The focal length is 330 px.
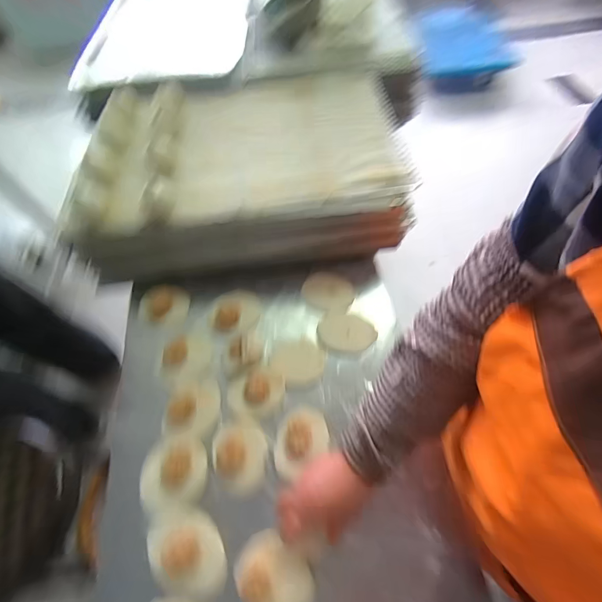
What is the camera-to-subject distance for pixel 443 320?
329 mm

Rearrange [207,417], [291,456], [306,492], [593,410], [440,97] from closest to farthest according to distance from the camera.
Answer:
[593,410], [306,492], [291,456], [207,417], [440,97]

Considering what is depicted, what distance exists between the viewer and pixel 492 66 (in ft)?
7.204

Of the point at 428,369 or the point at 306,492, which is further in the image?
the point at 306,492

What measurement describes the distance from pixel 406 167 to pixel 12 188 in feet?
5.331

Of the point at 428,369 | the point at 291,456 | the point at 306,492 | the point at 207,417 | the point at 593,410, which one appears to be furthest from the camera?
the point at 207,417

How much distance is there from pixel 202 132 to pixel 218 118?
2.46 inches

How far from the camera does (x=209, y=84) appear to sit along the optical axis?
0.733m

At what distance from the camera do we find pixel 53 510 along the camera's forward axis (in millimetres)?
652

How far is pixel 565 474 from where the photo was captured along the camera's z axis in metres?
0.179

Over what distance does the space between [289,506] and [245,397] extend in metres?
0.169

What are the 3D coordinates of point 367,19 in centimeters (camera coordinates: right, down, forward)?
(16.2, -68.3, 79.3)

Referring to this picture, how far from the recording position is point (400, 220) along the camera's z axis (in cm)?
58.2

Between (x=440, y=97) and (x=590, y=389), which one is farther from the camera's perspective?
(x=440, y=97)

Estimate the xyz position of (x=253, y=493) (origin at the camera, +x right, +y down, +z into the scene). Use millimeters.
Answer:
(-66, 271, 461)

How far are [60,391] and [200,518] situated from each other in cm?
105.0

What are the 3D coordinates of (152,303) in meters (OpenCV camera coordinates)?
(-0.273, 0.005, 0.601)

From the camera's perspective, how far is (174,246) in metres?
0.580

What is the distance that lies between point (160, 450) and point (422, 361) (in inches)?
15.32

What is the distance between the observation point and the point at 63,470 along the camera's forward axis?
0.693m

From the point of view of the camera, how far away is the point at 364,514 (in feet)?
1.390

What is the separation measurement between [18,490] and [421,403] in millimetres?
789

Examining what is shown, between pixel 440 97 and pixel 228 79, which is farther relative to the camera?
pixel 440 97
